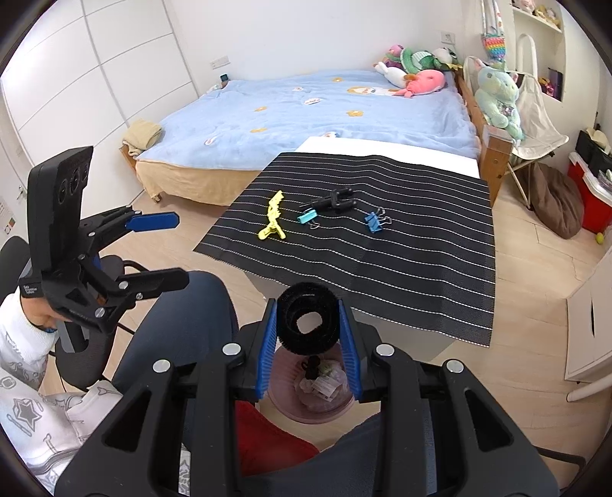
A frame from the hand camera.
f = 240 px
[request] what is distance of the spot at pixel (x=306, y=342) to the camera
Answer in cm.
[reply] 11.4
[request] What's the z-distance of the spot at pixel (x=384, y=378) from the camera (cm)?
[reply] 6.8
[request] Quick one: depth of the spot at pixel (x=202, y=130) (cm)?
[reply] 104.1
